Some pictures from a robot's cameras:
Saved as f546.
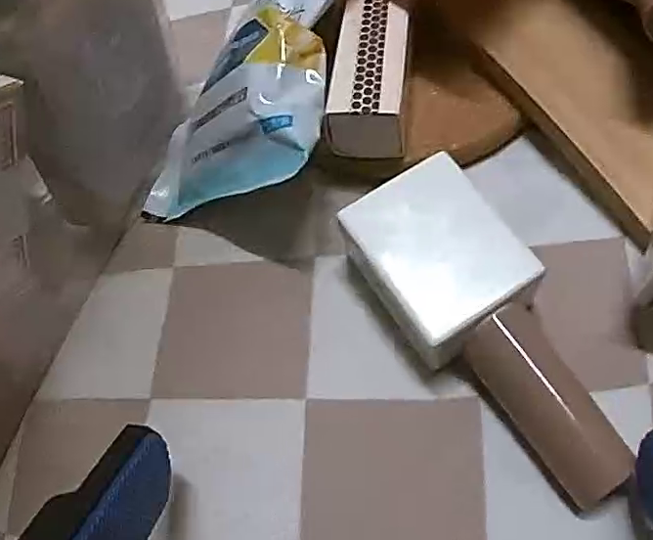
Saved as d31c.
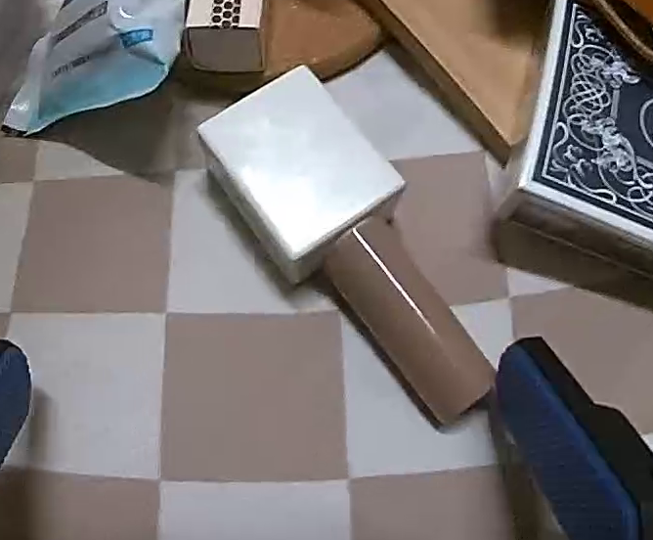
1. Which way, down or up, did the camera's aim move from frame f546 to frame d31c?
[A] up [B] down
B
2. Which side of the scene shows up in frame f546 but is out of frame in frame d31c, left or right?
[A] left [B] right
A
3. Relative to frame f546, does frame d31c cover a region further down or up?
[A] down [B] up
A
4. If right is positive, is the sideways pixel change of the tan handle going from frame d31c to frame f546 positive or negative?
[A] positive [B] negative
A
